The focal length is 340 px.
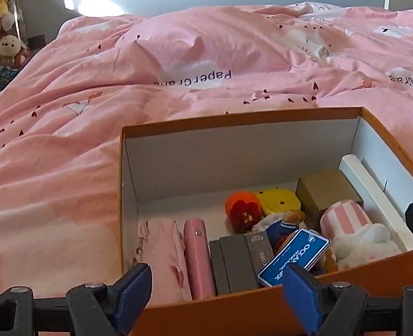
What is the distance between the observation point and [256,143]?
353 mm

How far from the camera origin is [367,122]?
0.350 m

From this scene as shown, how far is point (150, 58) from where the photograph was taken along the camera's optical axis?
640 mm

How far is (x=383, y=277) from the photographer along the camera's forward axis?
0.221 metres

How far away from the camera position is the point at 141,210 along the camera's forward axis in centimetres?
36.3

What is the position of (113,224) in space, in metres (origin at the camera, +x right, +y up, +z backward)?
(-0.092, -0.055, -0.322)

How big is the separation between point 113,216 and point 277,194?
17.2 cm

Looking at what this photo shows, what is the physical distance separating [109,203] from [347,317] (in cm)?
29.6

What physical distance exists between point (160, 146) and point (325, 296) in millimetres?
267

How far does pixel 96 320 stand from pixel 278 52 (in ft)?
2.129

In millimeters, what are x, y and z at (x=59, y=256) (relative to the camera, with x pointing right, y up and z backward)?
(-131, -77, -275)

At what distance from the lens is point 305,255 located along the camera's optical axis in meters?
0.248

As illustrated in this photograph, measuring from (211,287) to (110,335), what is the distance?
20.8cm

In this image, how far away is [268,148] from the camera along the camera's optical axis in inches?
14.04

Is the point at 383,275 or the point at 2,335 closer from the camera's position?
the point at 2,335

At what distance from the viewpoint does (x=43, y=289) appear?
9.76 inches

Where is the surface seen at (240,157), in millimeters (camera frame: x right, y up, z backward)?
(35, 11, -357)

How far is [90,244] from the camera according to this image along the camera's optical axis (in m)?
0.295

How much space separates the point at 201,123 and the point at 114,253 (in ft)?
0.499
